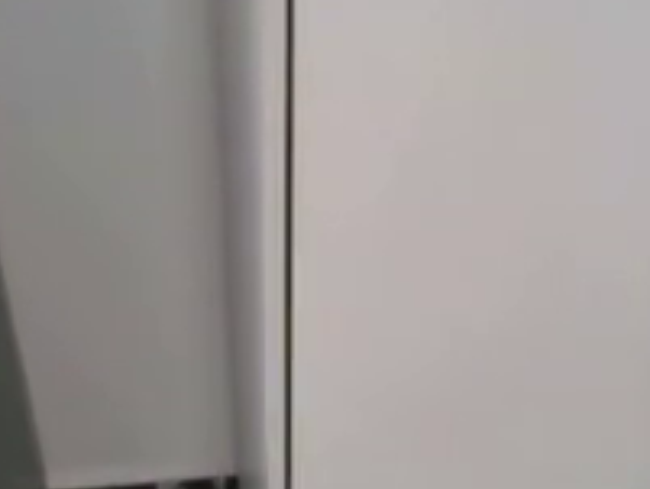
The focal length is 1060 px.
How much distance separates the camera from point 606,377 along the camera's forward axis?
49.6cm

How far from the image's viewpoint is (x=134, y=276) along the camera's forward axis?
0.697 meters

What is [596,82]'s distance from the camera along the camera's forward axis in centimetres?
40.1

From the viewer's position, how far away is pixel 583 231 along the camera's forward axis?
0.442m

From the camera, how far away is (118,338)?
0.726 metres

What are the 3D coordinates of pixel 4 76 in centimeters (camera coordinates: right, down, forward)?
(-18.2, -9.4, 59.9)

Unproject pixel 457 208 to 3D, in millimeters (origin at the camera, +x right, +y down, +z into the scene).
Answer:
(52, -13, 425)

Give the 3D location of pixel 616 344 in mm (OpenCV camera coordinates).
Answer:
(131, 46, 484)

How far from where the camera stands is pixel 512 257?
1.458 feet

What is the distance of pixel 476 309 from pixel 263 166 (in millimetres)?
119

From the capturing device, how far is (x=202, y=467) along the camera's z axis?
2.680 ft

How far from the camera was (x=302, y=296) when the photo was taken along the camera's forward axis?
44.0cm

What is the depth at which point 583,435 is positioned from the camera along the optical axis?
51.7cm
